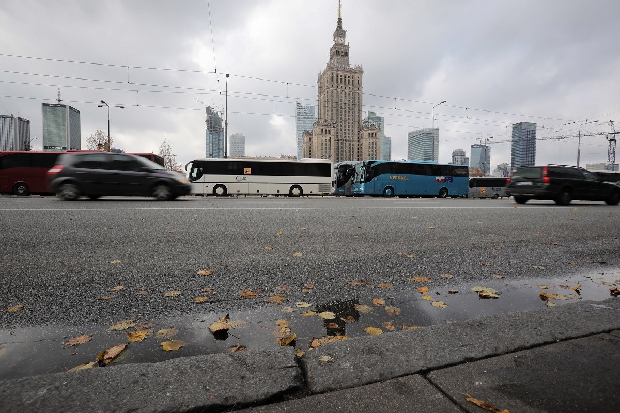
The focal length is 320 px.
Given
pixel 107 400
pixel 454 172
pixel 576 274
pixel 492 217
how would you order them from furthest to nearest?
pixel 454 172
pixel 492 217
pixel 576 274
pixel 107 400

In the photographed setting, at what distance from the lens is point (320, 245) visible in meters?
4.11

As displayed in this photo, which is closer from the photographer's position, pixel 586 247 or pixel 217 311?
pixel 217 311

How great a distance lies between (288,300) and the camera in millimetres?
2371

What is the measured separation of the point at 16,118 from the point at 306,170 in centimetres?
8319

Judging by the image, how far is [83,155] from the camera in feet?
37.6

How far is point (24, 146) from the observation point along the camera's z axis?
50.0 m

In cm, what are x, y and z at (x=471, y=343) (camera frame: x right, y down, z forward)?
(83, 70, 165)

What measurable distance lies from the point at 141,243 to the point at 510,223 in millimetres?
6491

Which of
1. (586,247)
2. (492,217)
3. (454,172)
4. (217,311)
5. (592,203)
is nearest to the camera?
(217,311)

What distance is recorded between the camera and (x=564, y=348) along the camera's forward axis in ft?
5.26

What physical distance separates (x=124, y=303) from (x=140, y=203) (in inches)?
364

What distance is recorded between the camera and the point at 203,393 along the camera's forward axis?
4.11 feet

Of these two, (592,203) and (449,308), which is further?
(592,203)

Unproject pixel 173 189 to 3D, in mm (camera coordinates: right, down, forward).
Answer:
(-5088, -644, 11969)

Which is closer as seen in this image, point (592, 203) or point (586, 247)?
point (586, 247)

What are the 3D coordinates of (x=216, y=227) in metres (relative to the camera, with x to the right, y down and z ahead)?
(-1.55, 0.35, 5.35)

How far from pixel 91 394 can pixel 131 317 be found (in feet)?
2.82

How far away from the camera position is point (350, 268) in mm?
3139

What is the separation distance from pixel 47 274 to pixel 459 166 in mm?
29695

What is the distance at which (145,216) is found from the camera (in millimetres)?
6668

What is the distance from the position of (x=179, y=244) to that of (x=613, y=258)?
5277 millimetres

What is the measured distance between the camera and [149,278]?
274 cm
